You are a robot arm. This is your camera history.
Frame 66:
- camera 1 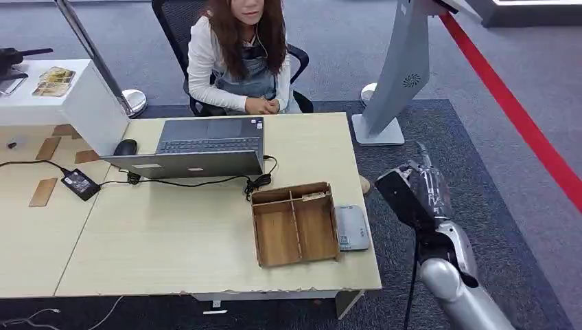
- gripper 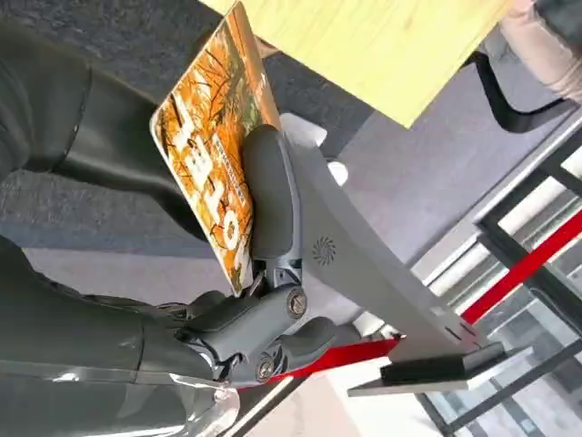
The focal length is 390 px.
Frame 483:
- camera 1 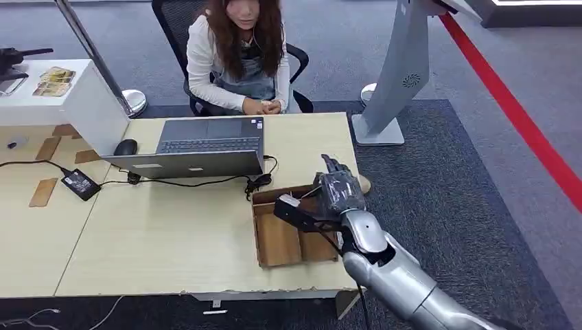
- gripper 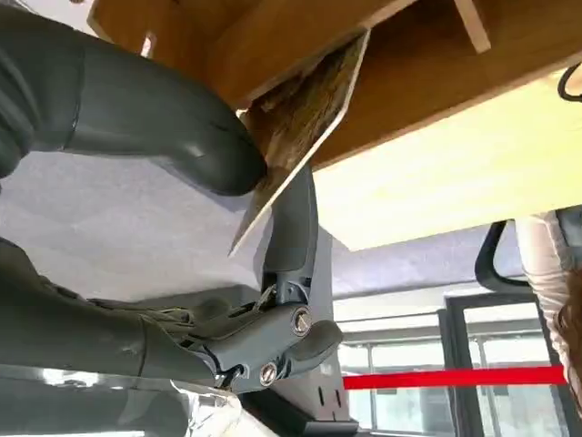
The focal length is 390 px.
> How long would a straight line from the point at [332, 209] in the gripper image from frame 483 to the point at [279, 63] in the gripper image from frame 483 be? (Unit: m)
about 0.36 metres
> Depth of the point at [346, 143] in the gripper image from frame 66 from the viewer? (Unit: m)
about 1.78 metres
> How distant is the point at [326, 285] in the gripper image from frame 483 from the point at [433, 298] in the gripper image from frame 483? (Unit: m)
about 2.31 metres
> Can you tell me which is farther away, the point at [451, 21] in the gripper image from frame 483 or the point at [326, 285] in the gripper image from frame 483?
the point at [326, 285] in the gripper image from frame 483
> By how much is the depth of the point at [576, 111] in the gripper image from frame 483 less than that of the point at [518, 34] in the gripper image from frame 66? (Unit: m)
0.42 metres
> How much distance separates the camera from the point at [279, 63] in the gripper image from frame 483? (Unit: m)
about 0.13 metres
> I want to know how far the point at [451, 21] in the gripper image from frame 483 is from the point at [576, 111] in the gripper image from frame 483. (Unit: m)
about 0.26 metres
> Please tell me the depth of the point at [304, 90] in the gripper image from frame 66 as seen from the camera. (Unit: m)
about 1.44 metres
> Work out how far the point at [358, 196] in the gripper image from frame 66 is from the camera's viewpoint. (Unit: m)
about 2.18 metres
